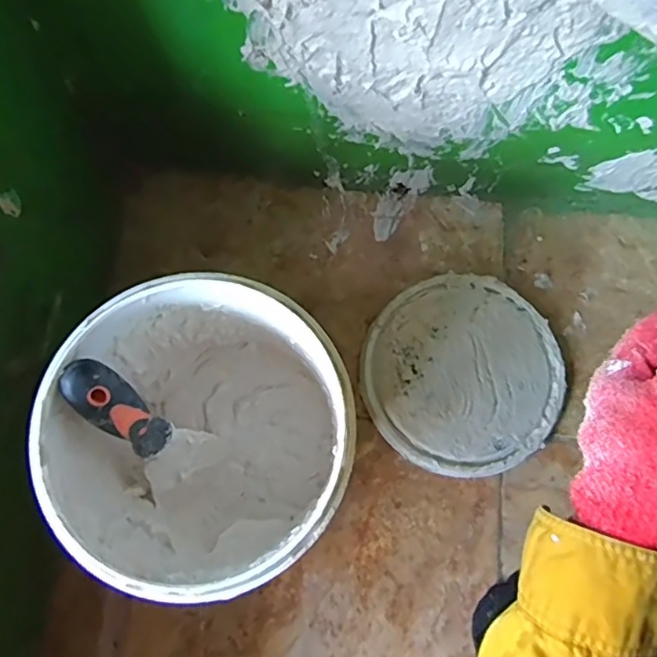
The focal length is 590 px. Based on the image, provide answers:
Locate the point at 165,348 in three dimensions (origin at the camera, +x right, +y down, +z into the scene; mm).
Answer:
(-129, 15, 462)

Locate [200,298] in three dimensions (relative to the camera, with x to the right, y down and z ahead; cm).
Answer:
(-8.8, -2.0, 40.1)

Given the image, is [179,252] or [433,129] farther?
[179,252]

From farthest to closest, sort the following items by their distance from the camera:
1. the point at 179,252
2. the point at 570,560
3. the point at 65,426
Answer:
the point at 179,252 → the point at 65,426 → the point at 570,560

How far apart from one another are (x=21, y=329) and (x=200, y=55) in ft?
0.79

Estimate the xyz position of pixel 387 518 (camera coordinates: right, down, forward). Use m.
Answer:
(0.051, 0.164, 0.509)

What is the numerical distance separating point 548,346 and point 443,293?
105mm

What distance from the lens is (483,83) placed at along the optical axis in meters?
0.43

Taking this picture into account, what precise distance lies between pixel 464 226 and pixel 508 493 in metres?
0.25

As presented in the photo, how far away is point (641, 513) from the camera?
0.969ft

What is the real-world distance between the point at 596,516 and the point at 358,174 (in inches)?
14.78

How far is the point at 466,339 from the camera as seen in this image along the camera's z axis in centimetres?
53.3

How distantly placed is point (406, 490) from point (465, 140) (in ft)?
1.00

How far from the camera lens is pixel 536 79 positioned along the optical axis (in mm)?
423

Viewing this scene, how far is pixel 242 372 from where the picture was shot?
1.728 ft

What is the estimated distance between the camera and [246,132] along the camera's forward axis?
1.716 feet

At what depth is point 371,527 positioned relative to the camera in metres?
0.51

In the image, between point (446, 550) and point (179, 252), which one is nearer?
point (446, 550)

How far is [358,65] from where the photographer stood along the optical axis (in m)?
0.42

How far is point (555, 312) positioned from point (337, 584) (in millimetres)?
314

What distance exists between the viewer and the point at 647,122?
462 millimetres

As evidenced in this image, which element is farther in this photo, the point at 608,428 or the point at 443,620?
the point at 443,620

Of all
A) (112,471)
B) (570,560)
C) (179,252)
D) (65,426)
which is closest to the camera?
(570,560)
